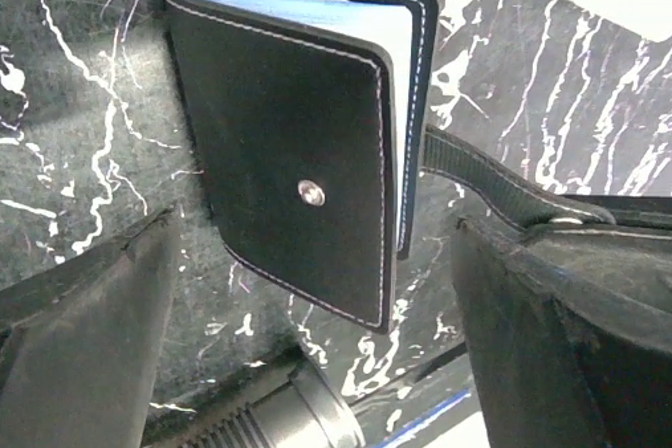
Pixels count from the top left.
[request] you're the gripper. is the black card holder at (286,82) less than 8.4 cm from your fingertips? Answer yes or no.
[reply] yes
